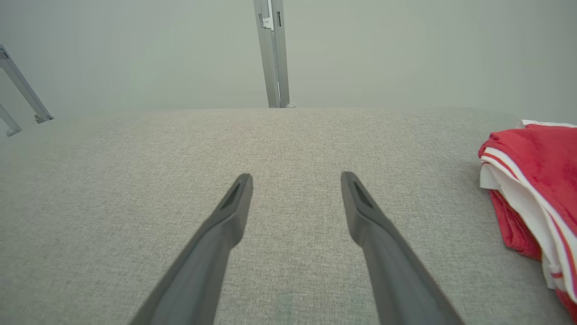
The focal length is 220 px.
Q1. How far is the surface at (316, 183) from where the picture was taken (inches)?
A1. 9.5in.

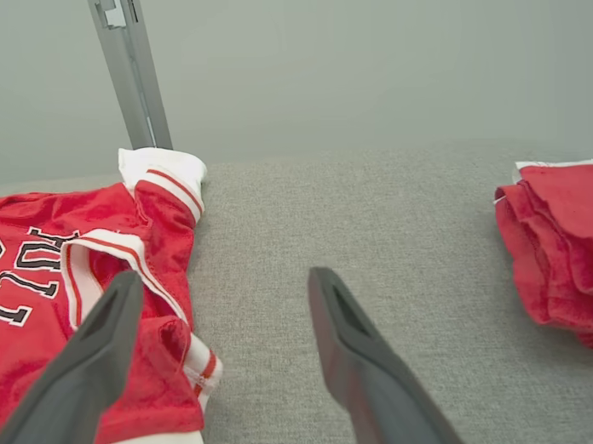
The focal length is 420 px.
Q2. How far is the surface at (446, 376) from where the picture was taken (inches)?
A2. 8.7in.

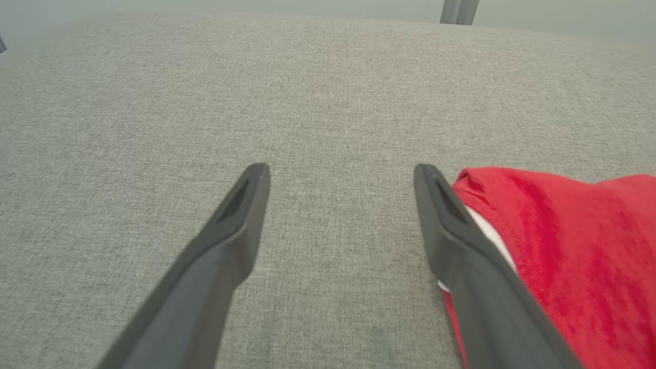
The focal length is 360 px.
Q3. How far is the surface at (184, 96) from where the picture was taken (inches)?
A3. 10.4in.

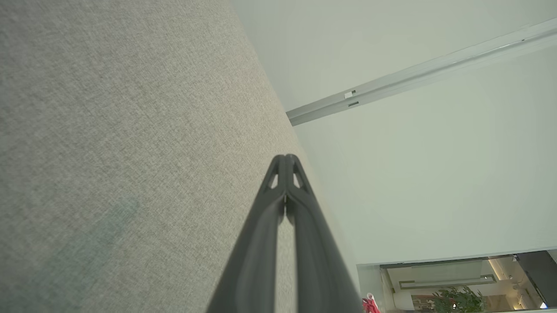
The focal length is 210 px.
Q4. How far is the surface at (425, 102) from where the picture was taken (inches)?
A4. 27.2in.

